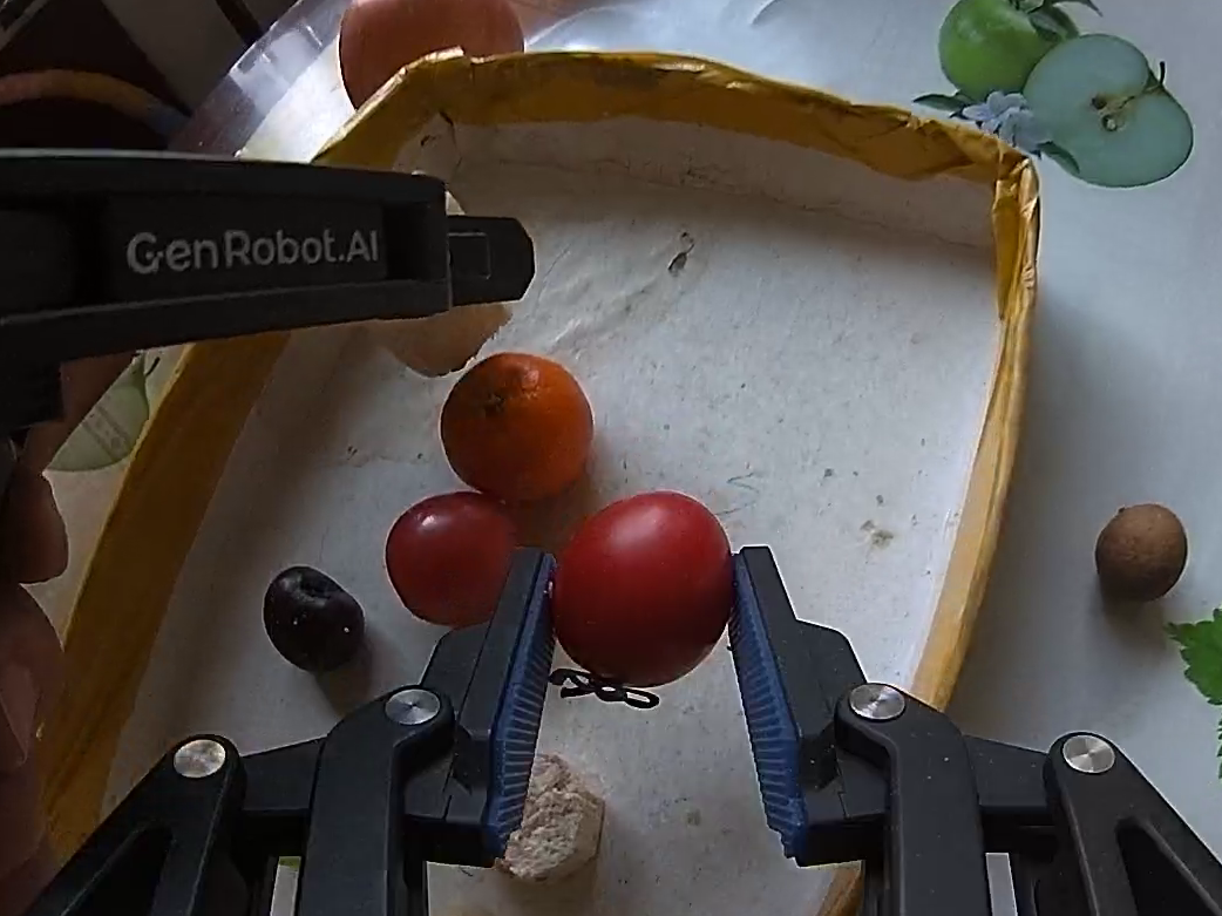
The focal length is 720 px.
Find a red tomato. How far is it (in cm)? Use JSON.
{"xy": [647, 578], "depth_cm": 10.2}
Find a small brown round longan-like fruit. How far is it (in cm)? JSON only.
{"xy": [1142, 541], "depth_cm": 11.7}
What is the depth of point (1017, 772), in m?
0.07
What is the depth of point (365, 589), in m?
0.17
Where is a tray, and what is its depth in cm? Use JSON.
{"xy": [783, 292], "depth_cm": 18.3}
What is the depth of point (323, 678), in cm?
16.6
